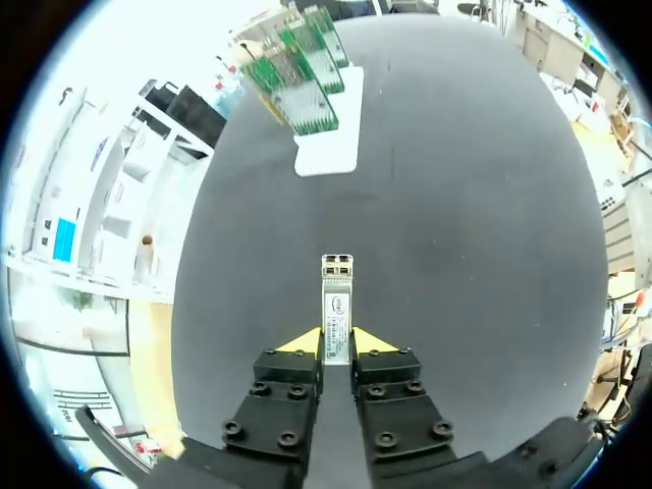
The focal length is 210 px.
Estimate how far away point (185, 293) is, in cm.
28.9
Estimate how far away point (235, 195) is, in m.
0.295
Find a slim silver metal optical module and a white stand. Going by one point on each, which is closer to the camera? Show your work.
Slim silver metal optical module: pixel (336, 265), depth ≈ 10.8 cm
White stand: pixel (327, 153), depth ≈ 25.2 cm
Compare the depths: 10.8 < 25.2
Closer: slim silver metal optical module
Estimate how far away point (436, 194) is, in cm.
20.1
